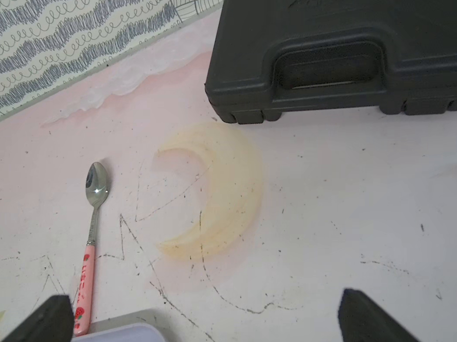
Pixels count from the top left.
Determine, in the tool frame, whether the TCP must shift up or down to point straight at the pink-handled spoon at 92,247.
You'd move down.
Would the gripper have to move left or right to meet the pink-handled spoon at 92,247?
Looks like left.
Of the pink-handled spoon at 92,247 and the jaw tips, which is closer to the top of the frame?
The pink-handled spoon at 92,247 is closer to the top edge than the jaw tips.
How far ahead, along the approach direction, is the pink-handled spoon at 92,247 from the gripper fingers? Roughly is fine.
I'd say 7 inches.
